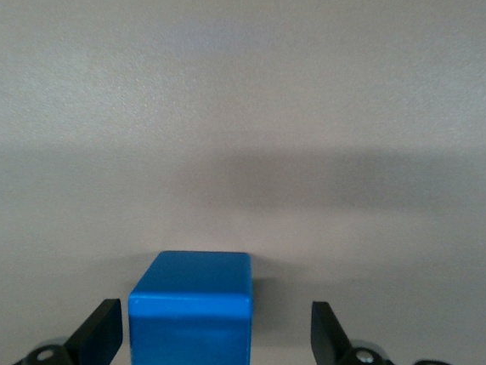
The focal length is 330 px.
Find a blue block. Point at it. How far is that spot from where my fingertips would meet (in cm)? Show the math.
Where the fingertips would meet: pixel (220, 310), depth ≈ 16.4 cm
Blue block: pixel (191, 303), depth ≈ 12.6 cm
Ahead = object depth − fingertip depth = 12.6 − 16.4 = -3.8 cm
Right of the fingertips ≈ -0.8 cm
Down from the fingertips ≈ -1.6 cm
Total distance = √(ahead² + right² + down²) = √((-3.8)² + (-0.8)² + (-1.6)²) = 4.2 cm
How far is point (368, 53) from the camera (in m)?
0.156
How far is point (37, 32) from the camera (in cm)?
15.6
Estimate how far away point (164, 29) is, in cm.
15.5
